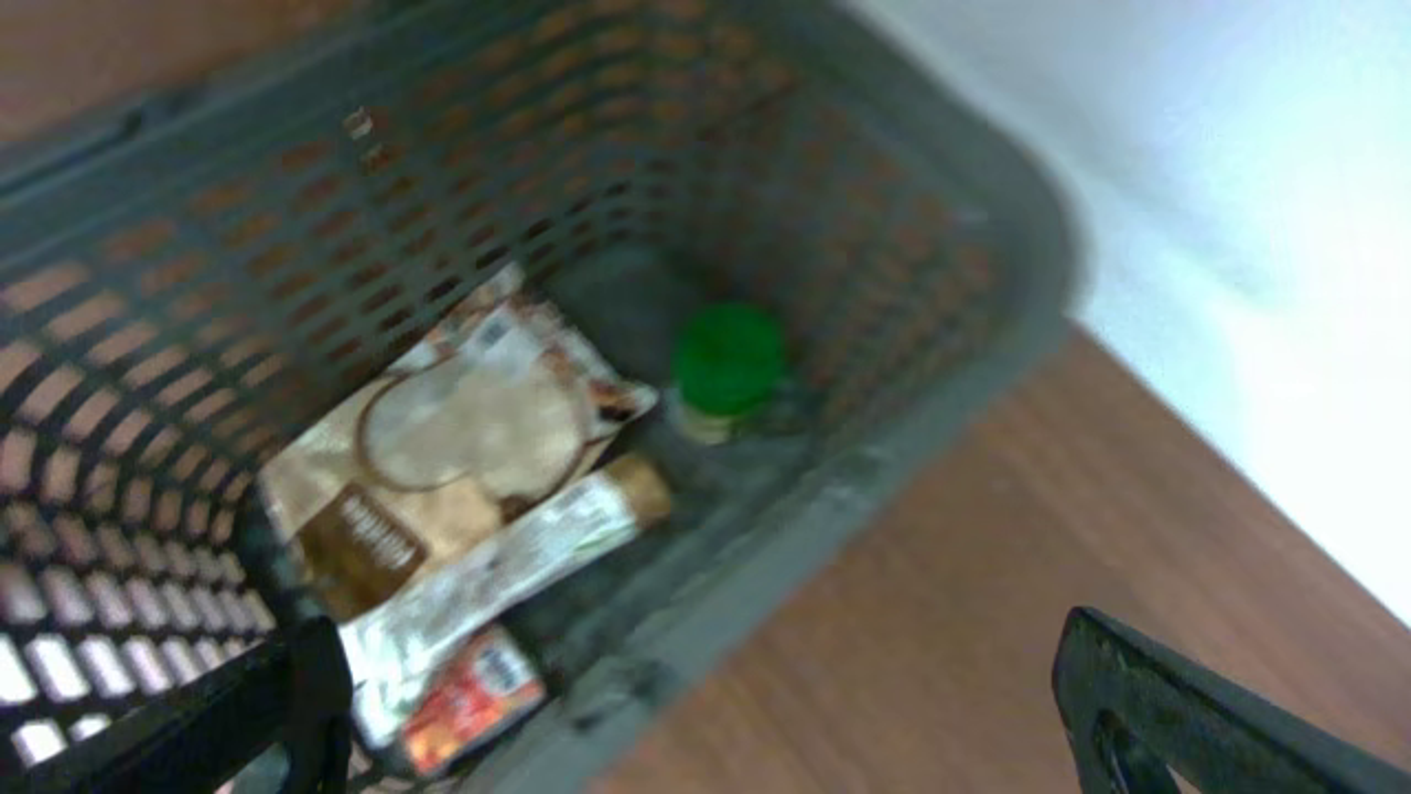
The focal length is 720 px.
To pick up the green lid, how wide is it across? Tell me briefly.
Answer: I'd say 6.6 centimetres.
depth from camera for the green lid
Tell me briefly.
Answer: I'd say 43.8 centimetres.
